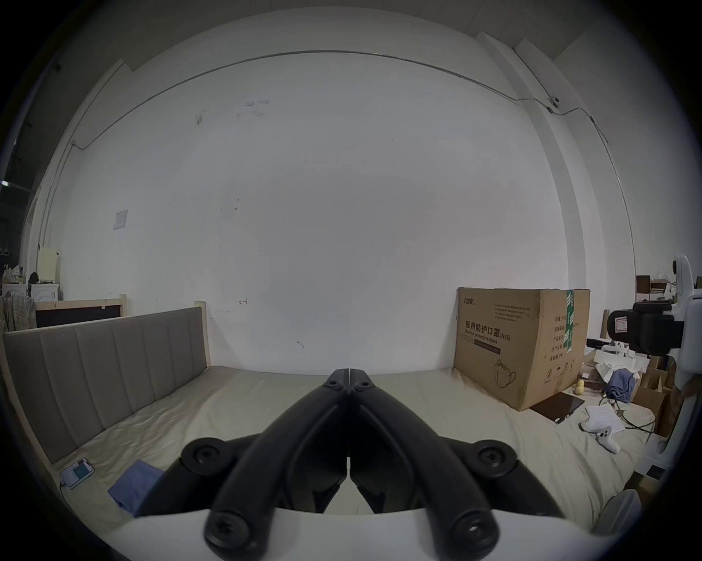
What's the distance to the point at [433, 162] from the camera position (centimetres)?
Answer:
~116.2 cm
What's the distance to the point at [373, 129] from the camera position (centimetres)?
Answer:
~114.0 cm
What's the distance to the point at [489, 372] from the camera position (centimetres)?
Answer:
~79.6 cm
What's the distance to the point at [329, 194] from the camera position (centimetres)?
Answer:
~111.2 cm
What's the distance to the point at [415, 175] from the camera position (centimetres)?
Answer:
~115.2 cm
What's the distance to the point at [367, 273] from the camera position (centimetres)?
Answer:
~112.0 cm
